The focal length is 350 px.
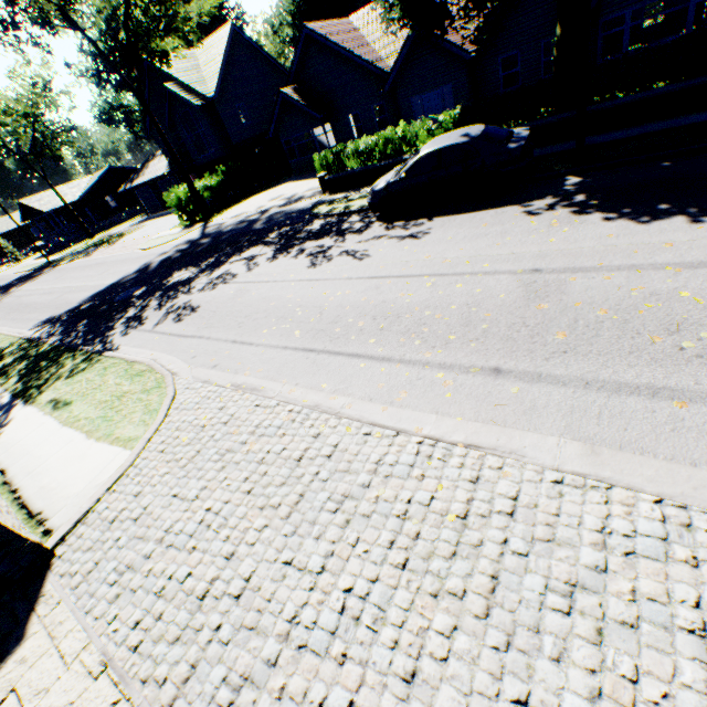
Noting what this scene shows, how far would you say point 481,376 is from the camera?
15.4ft

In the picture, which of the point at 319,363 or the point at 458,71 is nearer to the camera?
the point at 319,363

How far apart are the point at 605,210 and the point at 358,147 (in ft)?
38.2

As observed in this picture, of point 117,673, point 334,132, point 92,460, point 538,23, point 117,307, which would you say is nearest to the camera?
point 117,673

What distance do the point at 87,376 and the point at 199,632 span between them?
796 centimetres

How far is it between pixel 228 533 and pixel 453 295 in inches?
202

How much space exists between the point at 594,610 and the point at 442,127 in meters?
15.7

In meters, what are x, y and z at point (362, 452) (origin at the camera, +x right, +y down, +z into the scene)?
(0.11, 1.20, 4.29)

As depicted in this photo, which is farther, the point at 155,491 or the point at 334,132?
the point at 334,132

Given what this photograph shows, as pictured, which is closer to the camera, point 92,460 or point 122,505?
point 122,505

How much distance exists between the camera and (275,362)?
6617 millimetres

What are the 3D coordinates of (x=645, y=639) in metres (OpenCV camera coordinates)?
(1.90, 1.86, 2.30)

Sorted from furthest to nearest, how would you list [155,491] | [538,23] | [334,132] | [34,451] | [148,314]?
[334,132] > [538,23] > [148,314] > [34,451] > [155,491]

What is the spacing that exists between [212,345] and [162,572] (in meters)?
5.12

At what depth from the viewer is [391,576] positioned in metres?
3.09

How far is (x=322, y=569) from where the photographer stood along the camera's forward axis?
3.33 meters

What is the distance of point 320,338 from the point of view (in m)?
6.79

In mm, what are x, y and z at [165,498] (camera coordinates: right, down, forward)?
(-2523, 1946, 4734)

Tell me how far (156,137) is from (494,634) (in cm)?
4477

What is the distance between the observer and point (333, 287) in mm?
8516

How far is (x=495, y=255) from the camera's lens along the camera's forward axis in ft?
23.5

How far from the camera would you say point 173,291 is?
12930 mm

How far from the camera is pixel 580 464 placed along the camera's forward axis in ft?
11.0
